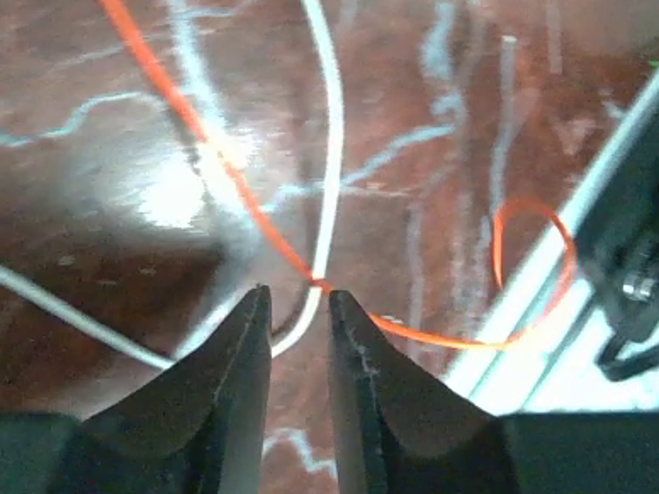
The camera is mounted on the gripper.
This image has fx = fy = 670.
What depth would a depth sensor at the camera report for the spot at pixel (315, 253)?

17.7 cm

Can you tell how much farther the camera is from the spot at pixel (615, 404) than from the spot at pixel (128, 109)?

14.8 cm

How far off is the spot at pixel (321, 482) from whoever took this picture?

19.6 cm

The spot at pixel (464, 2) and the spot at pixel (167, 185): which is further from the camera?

the spot at pixel (464, 2)

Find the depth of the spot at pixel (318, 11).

16.1 cm

